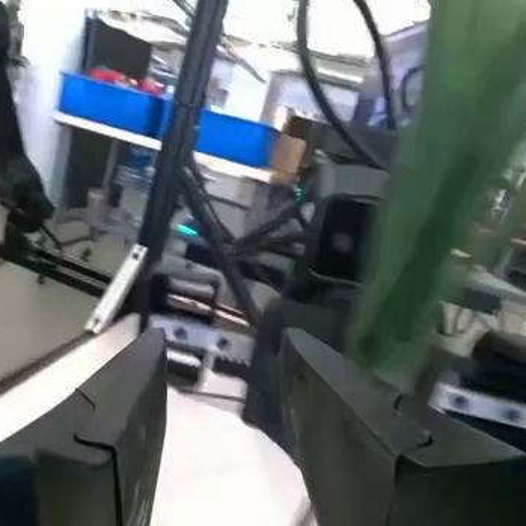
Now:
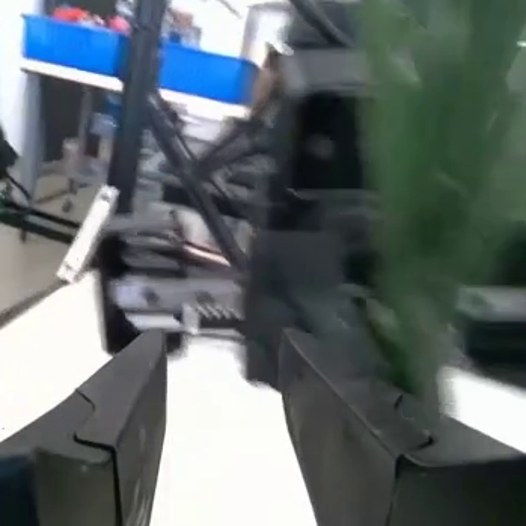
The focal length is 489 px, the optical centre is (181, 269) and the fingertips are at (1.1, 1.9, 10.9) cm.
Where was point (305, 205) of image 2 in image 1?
[321, 285]
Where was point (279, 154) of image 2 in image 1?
[308, 242]
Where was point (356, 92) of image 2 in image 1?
[376, 205]
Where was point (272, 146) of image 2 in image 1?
[304, 236]
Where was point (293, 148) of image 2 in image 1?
[318, 239]
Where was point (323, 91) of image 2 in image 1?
[350, 200]
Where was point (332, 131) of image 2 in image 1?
[355, 232]
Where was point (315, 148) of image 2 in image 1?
[338, 242]
